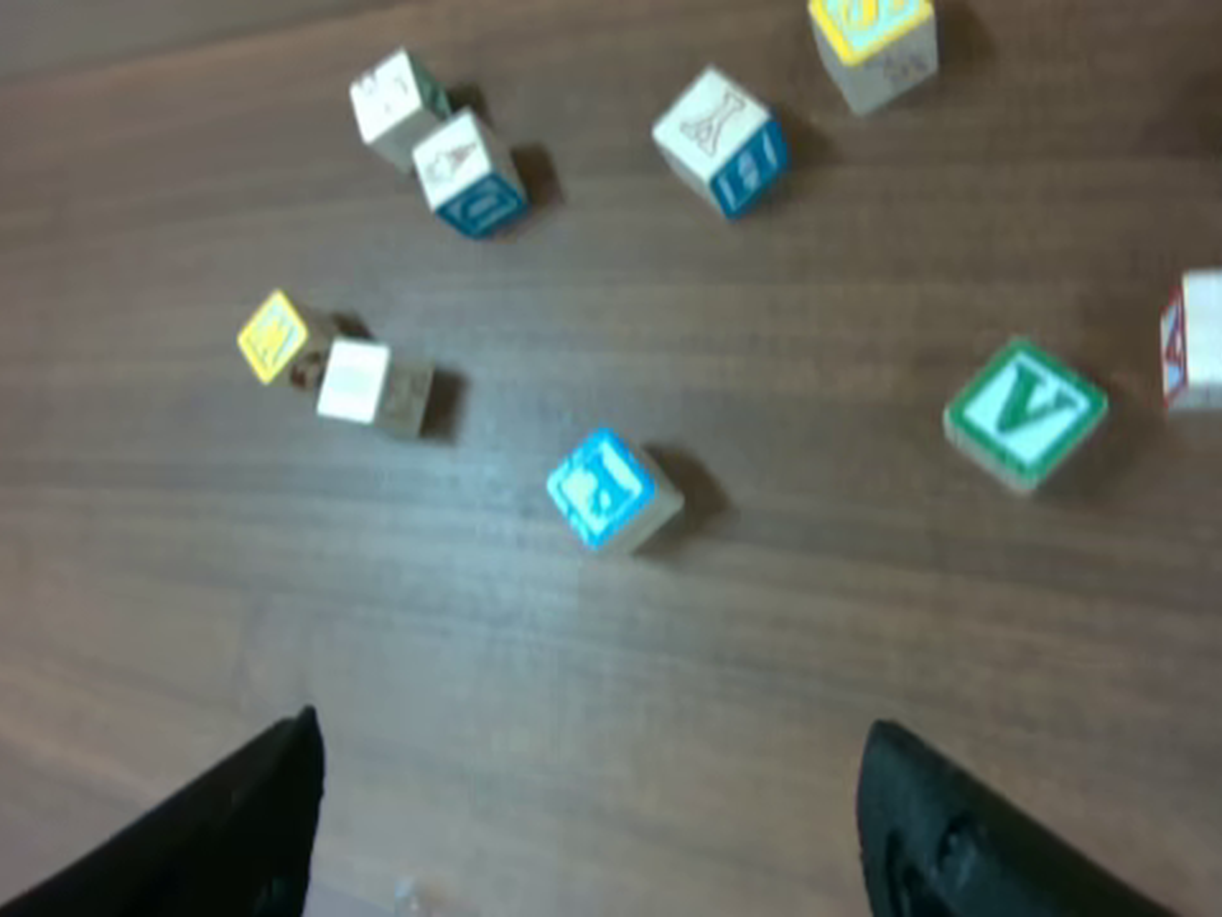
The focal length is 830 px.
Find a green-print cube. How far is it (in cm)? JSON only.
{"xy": [1024, 411], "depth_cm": 21.7}
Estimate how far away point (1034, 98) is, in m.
0.260
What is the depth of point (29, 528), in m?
0.430
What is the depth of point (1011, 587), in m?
0.242
